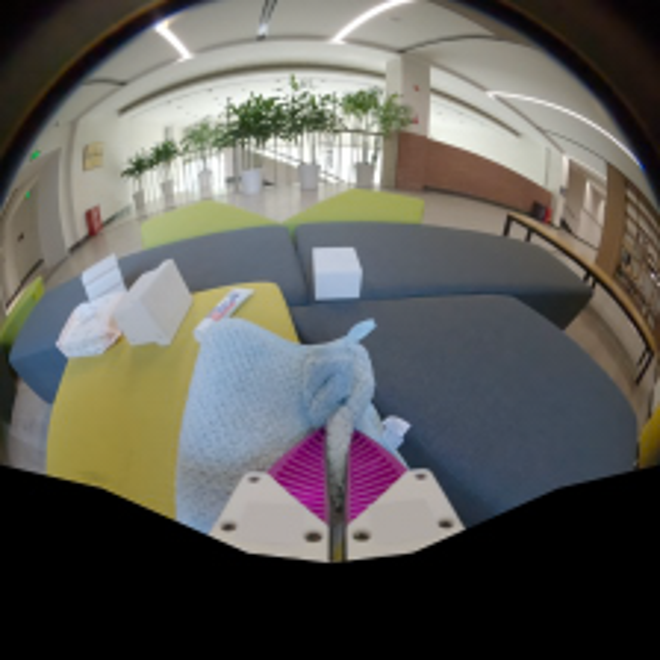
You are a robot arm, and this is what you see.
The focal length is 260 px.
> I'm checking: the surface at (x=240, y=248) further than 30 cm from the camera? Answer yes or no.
Yes.
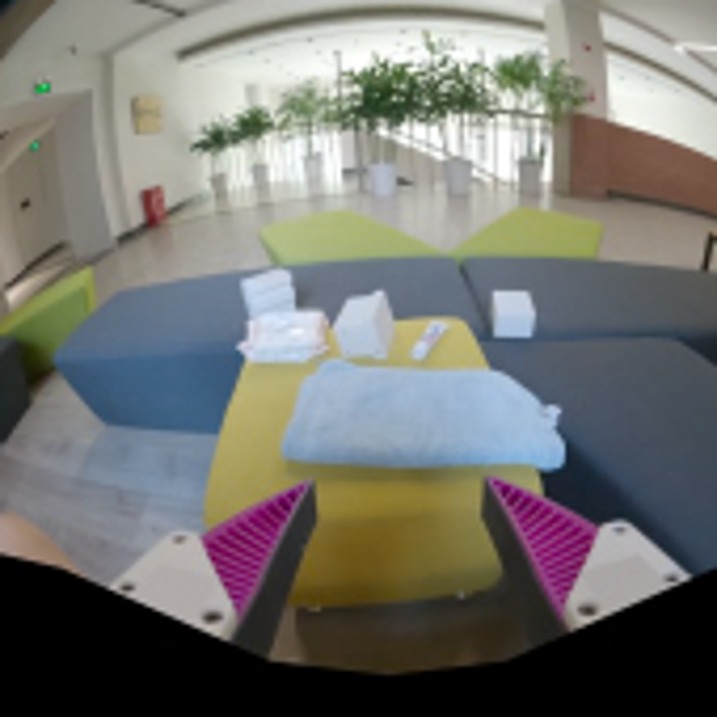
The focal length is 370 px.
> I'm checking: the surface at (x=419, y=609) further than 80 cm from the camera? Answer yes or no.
No.
